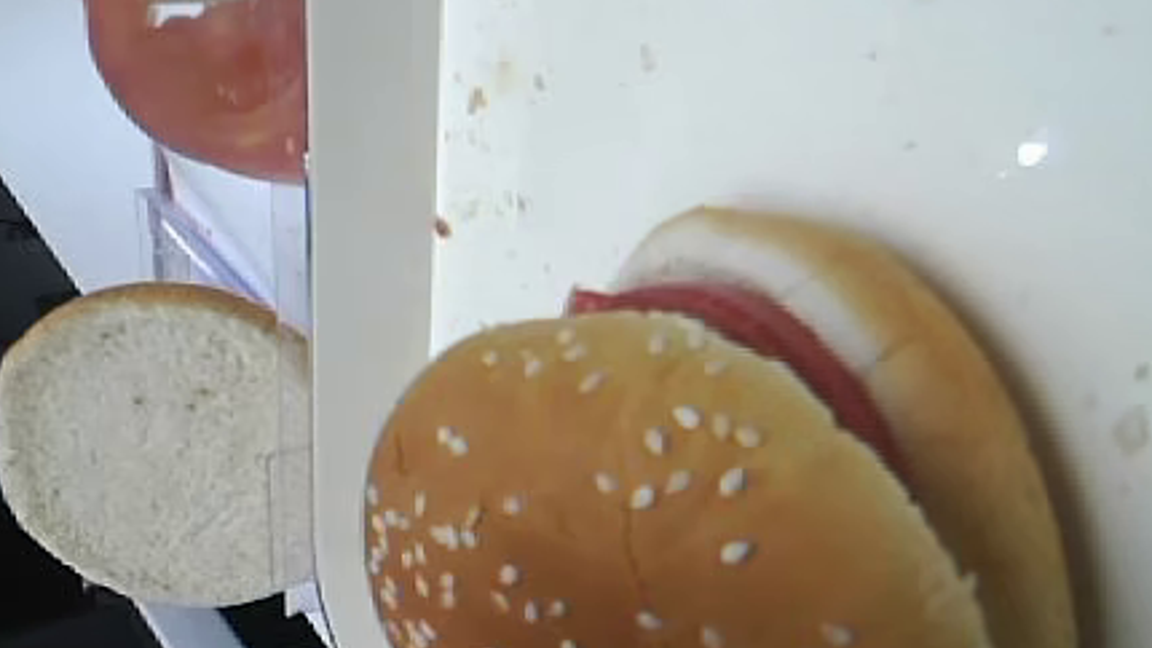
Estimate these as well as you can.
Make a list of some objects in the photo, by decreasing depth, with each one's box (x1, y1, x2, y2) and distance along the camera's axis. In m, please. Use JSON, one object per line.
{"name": "clear plastic container", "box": [142, 153, 313, 594], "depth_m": 0.375}
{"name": "red tomato slice", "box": [565, 281, 903, 477], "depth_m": 0.150}

